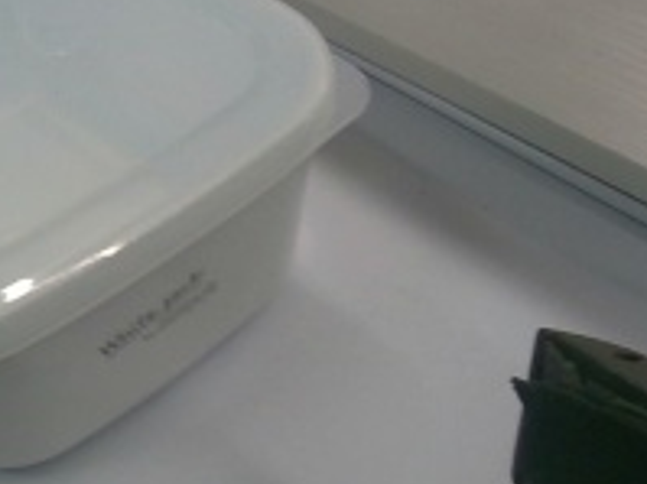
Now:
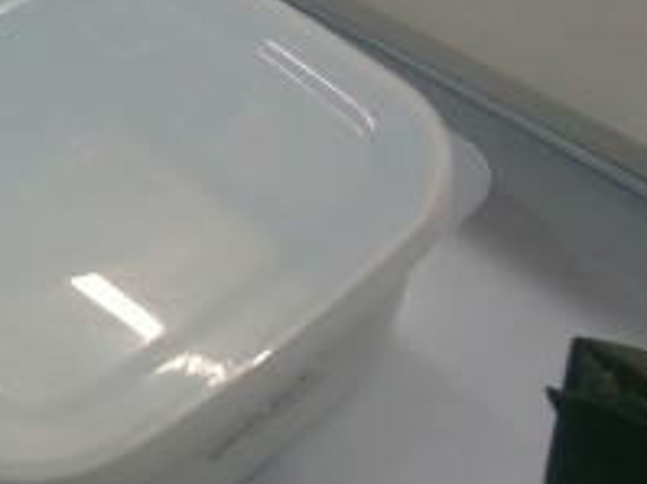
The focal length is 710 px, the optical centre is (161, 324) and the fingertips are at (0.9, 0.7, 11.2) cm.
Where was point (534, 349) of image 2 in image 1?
[432, 295]
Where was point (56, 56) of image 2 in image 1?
out of view
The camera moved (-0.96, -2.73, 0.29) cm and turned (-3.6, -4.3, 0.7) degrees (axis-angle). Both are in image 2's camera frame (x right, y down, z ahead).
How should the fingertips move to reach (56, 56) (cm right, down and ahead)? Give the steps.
Same point in image 1: out of view, so can't triangulate
Estimated depth ≈ 14.8 cm
Right of the camera = (x − centre x) × depth / focal length = (56 − 161) × 14.8 / 710 = -2.2 cm
Down from the camera = (y − centre y) × depth / focal length = (56 − 324) × 14.8 / 710 = -5.6 cm
From the fingertips = (right, down, depth) − fingertips = (-2.2, -5.6, 14.8) − (0.9, 0.7, 11.2) = (-3.1, -6.3, 3.6) cm
Between the fingers? no
